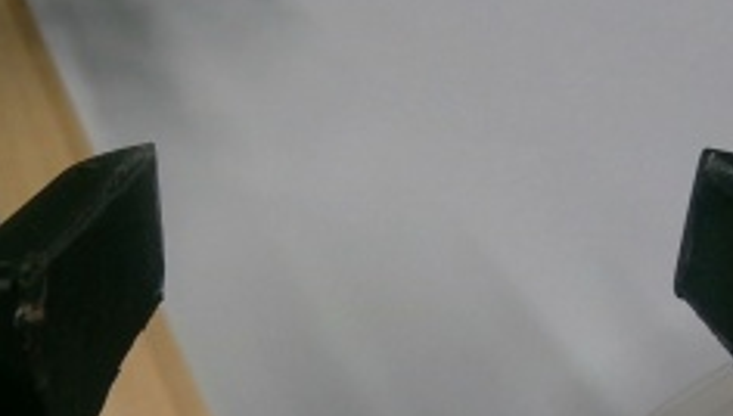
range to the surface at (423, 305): 0.277 m
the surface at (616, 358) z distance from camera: 0.267 m
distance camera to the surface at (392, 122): 0.342 m
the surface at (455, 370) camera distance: 0.261 m
